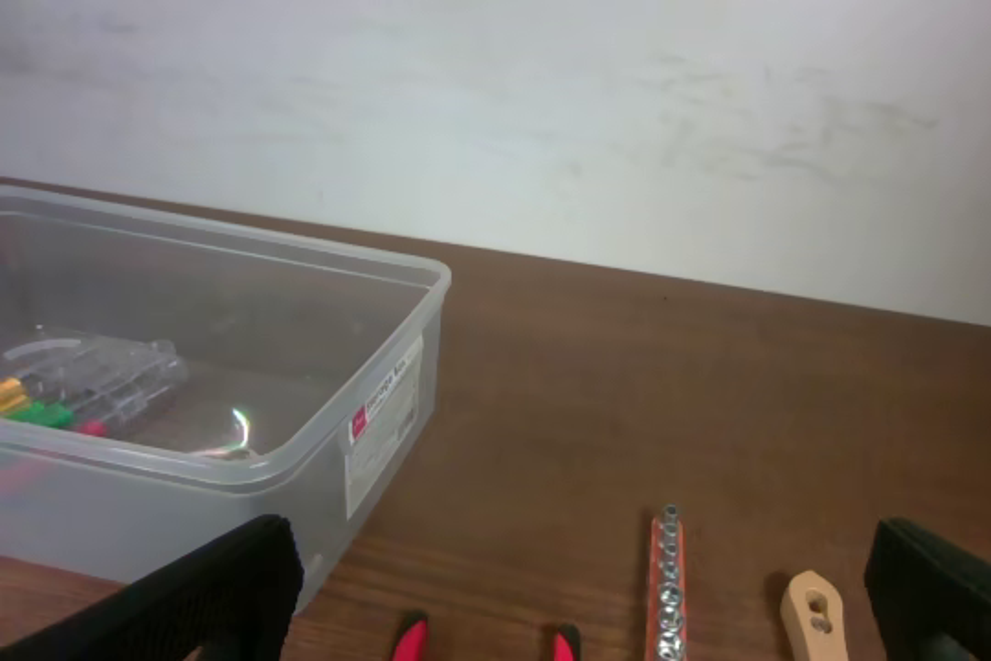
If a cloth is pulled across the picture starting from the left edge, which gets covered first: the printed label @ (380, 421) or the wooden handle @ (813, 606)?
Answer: the printed label
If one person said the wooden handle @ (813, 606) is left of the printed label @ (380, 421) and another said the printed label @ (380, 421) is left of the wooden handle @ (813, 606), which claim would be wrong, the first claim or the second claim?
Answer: the first claim
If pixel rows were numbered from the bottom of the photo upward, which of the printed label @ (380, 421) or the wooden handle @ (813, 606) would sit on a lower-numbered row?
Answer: the wooden handle
